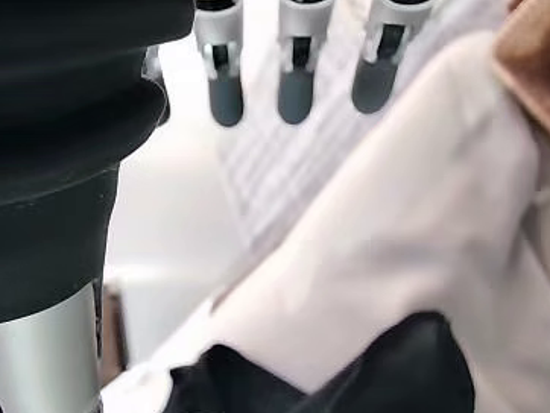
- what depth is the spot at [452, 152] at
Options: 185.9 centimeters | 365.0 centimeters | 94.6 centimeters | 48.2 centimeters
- 48.2 centimeters
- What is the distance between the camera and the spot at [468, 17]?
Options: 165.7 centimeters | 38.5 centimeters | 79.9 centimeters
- 79.9 centimeters
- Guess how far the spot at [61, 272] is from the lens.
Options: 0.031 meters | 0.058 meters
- 0.058 meters
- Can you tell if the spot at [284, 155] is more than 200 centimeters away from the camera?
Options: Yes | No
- No
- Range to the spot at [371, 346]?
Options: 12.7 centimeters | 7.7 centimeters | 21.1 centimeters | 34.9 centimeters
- 34.9 centimeters
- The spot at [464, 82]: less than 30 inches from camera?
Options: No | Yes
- Yes
